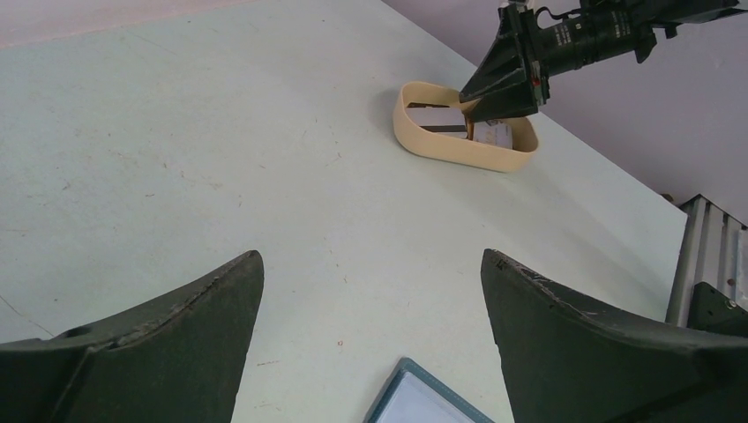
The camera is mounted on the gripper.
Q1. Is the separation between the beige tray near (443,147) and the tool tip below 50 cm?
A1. yes

